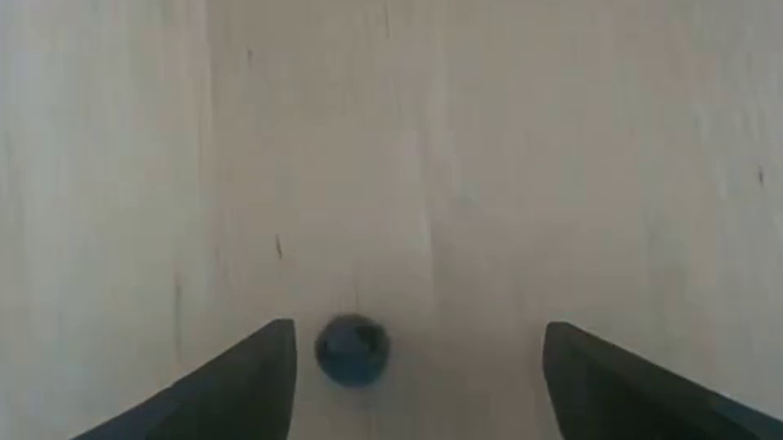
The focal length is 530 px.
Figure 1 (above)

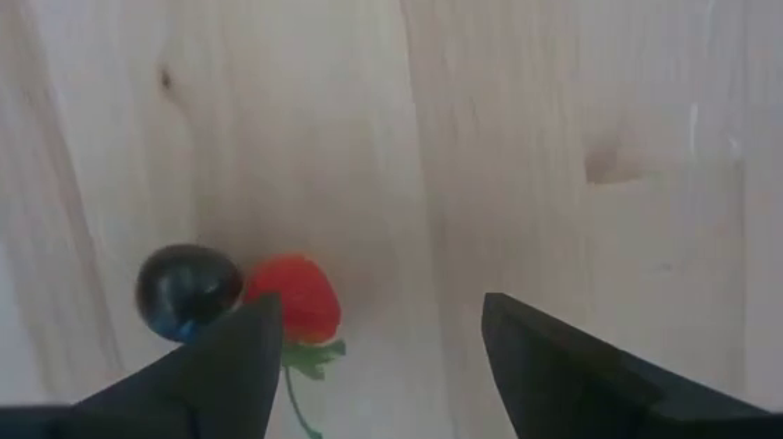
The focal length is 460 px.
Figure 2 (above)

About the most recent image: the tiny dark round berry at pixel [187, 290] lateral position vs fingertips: left: 1.9 inches
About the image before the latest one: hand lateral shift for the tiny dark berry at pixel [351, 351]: left: 0.6 inches
